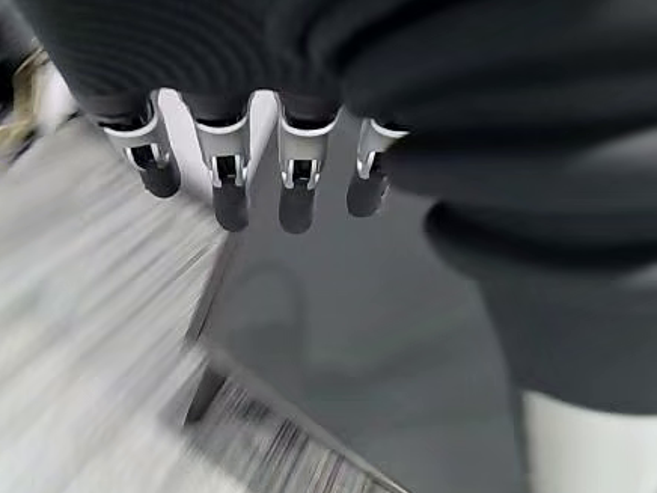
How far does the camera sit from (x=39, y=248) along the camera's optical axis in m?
0.796

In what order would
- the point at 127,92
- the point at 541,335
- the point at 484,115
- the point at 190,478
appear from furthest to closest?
the point at 190,478 → the point at 541,335 → the point at 127,92 → the point at 484,115

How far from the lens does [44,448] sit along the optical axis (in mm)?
596

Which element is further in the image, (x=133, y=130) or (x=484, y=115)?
(x=133, y=130)

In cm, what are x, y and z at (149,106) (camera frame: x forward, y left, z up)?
(12.6, 4.9, 3.8)

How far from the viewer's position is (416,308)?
1.404 ft

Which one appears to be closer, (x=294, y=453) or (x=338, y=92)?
(x=338, y=92)

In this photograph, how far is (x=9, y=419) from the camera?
599mm

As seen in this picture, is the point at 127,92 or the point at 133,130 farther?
the point at 133,130

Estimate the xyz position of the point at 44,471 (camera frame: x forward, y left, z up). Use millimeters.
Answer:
(578, 382, -302)

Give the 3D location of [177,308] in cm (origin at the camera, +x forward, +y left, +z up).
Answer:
(83.3, 28.0, -11.3)

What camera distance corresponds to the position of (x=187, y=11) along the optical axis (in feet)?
0.210

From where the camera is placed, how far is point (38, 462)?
583mm

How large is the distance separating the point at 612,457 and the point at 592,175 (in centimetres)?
10.9

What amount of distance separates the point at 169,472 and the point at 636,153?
729mm

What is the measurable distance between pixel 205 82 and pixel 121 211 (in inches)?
36.63

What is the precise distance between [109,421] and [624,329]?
716 mm

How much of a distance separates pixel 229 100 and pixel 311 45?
4.2 centimetres

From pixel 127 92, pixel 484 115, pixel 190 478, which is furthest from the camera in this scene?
pixel 190 478

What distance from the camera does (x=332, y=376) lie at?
518 mm

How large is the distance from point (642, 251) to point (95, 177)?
102.7cm

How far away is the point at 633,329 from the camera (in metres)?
0.104

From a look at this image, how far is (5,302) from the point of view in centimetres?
70.7
